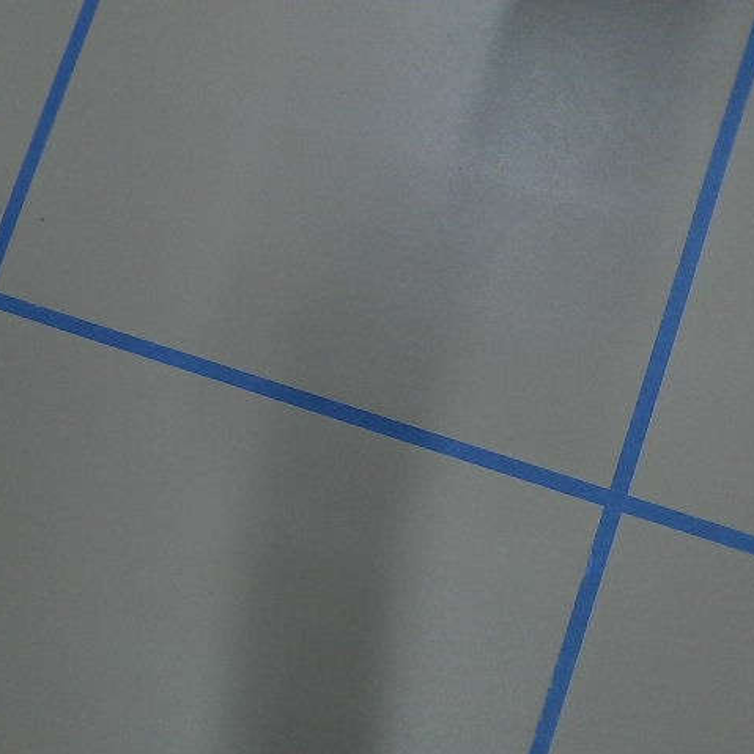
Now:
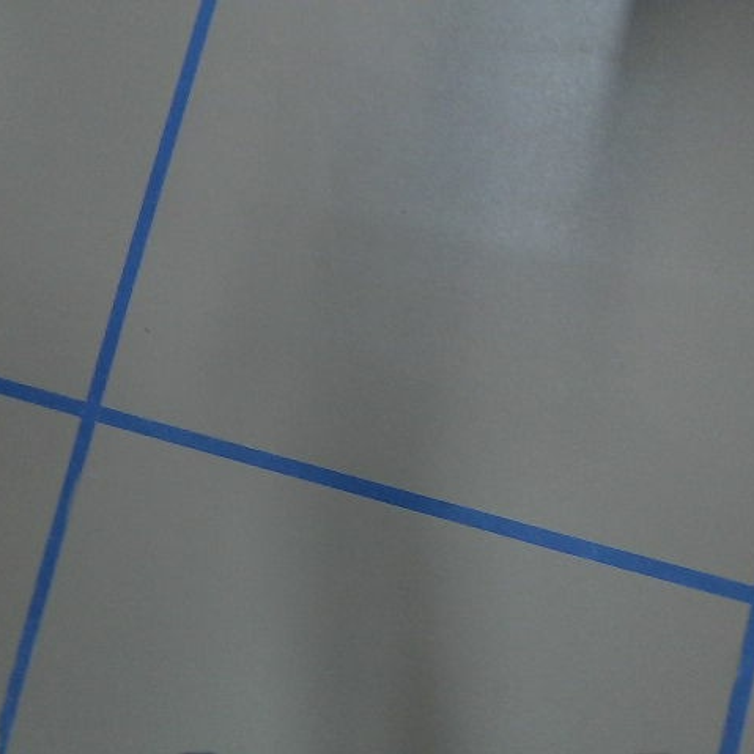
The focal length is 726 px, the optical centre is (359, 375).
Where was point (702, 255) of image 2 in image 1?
[579, 172]
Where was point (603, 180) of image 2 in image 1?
[490, 95]
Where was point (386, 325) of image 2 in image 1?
[274, 224]
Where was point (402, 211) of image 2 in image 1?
[296, 115]
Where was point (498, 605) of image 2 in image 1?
[363, 498]
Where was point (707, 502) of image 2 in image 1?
[568, 408]
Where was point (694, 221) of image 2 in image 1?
[574, 138]
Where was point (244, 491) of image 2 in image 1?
[126, 379]
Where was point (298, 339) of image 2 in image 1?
[188, 234]
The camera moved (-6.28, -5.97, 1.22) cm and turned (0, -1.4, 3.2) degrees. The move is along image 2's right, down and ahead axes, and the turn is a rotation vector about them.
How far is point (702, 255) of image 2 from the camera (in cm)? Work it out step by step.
In image 1: (579, 172)
Lens distortion: small
With the camera's turn undone = (579, 172) rotated by (0, 1.4, -3.2) degrees = (587, 158)
Shift in x = 587 − 702 = -115 px
Pixels from centre = 587 − 359 = 228 px
Depth = (focal length × move right − pixels from centre × move ahead) ÷ shift = (726 × (-6.28) − 228 × 1.22) ÷ (-115) = (-4559.28 − 278.16) ÷ (-115) = -4837.44 ÷ (-115) = 42.1 cm
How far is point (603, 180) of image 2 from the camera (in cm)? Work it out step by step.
In image 1: (490, 95)
Lens distortion: small
With the camera's turn undone = (490, 95) rotated by (0, 1.4, -3.2) degrees = (492, 86)
Shift in x = 492 − 603 = -111 px
Pixels from centre = 492 − 359 = 133 px
Depth = (focal length × move right − pixels from centre × move ahead) ÷ shift = (726 × (-6.28) − 133 × 1.22) ÷ (-111) = (-4559.28 − 162.26) ÷ (-111) = -4721.54 ÷ (-111) = 42.5 cm
